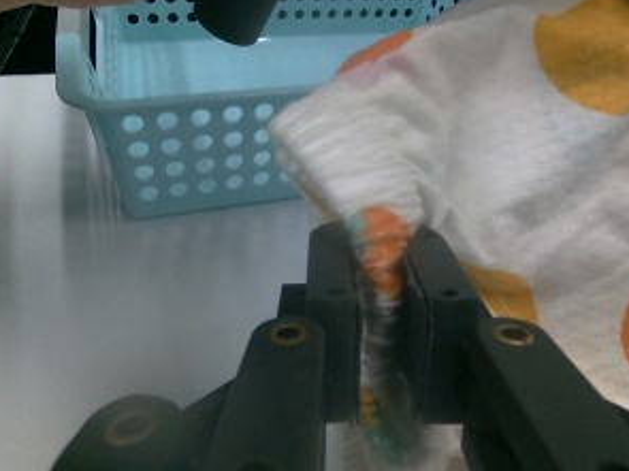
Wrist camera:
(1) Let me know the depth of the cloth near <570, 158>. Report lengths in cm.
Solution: about 11.3 centimeters
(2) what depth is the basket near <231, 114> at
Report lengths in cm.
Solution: about 21.9 centimeters
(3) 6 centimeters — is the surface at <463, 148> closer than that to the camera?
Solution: no
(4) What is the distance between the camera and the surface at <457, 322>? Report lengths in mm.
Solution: about 73 millimeters
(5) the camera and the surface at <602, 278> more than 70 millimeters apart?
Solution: yes
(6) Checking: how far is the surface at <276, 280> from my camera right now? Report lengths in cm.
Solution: about 25.0 centimeters
